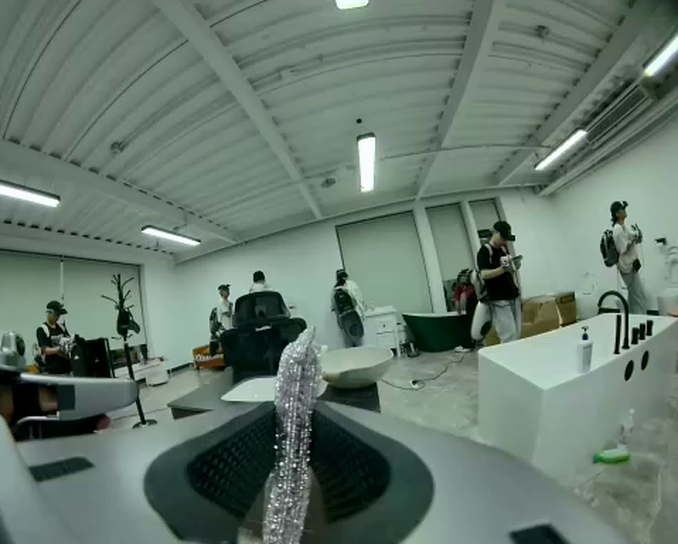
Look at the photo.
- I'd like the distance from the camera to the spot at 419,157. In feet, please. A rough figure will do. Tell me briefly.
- Seen from the camera, the spot at 419,157 lies at a depth of 10 feet.
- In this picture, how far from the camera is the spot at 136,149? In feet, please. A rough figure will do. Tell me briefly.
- From the viewpoint of this photo, the spot at 136,149 is 5 feet away.
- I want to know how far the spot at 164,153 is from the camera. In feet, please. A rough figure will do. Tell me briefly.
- The spot at 164,153 has a depth from the camera of 5 feet.
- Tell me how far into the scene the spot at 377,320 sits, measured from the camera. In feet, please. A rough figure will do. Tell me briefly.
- The estimated depth of the spot at 377,320 from the camera is 11 feet.
